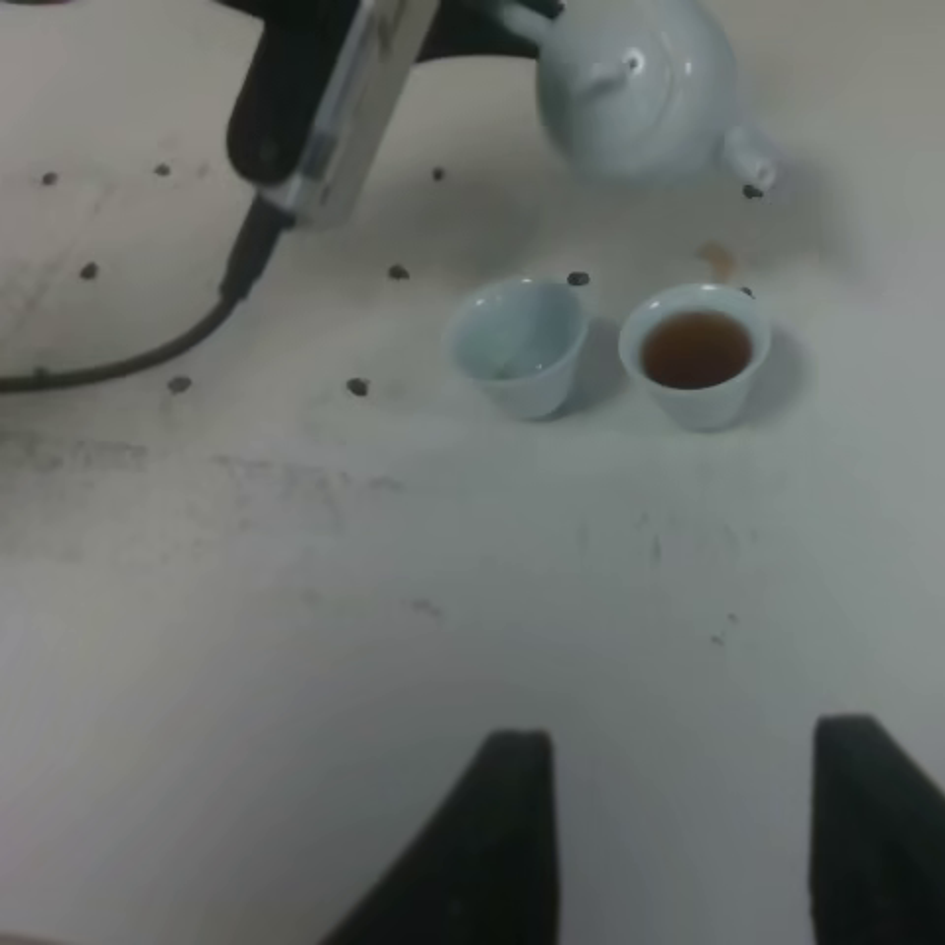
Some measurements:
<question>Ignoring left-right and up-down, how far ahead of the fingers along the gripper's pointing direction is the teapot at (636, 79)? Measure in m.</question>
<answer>0.330 m.</answer>
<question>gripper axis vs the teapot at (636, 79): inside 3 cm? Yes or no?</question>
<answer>No.</answer>
